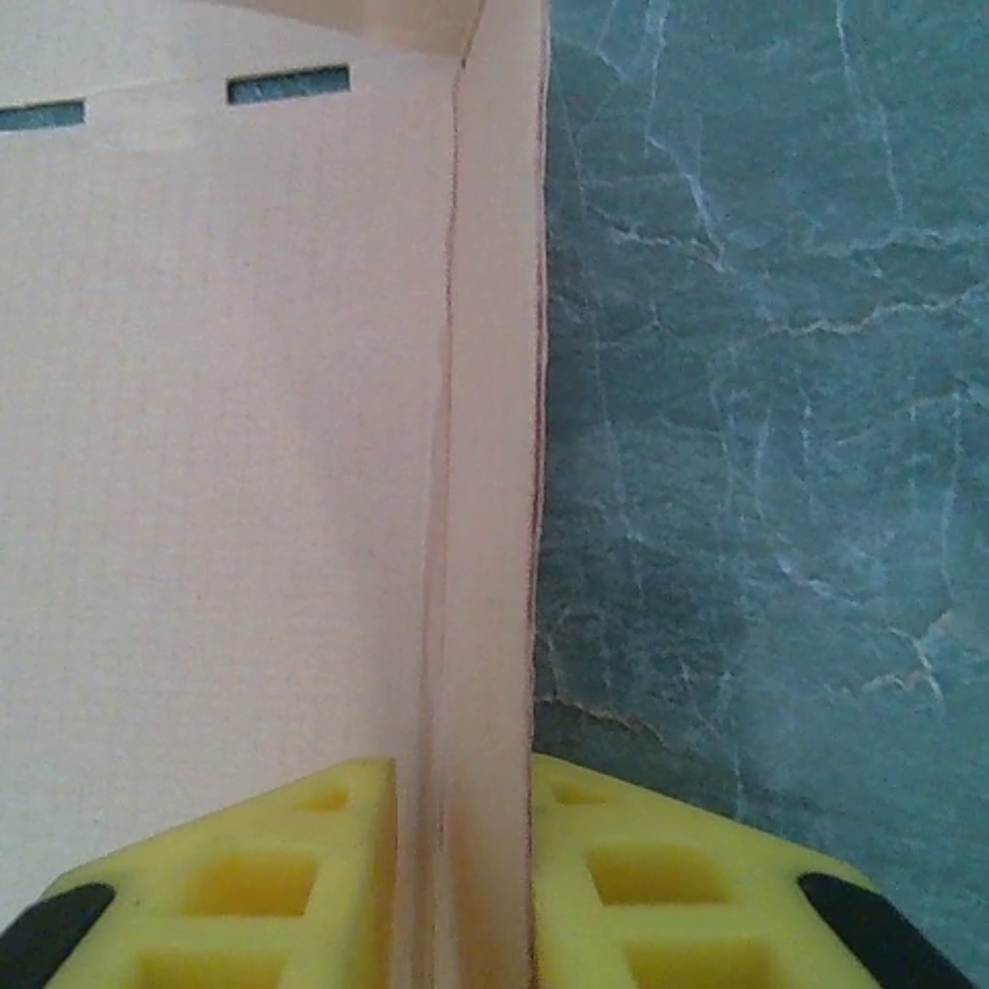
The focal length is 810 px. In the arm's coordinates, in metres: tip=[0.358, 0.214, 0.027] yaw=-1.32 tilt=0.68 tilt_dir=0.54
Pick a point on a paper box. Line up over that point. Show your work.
Paper box: pixel (163, 380)
Going straight down, the gripper lands at: (448, 790)
Offset right in the picture ≈ -0.042 m
Offset up in the picture ≈ 0.053 m
Picture right, in the arm's axes = (cos(yaw), sin(yaw)) = (cos(-1.32), sin(-1.32)) = (0.248, -0.969)
Picture up, in the arm's axes = (-sin(yaw), cos(yaw)) = (0.969, 0.248)
Move = offset right · picture right + offset up · picture up = -0.042 · (0.248, -0.969) + 0.053 · (0.969, 0.248) = (0.041, 0.054) m
New position = tip + move = (0.358, 0.214) + (0.041, 0.054) = (0.399, 0.268) m
Distance to move = √(0.041² + 0.054²) = 0.068 m
Lined up before moving (within 0.02 m)? 0.068 ≥ 0.02, so no
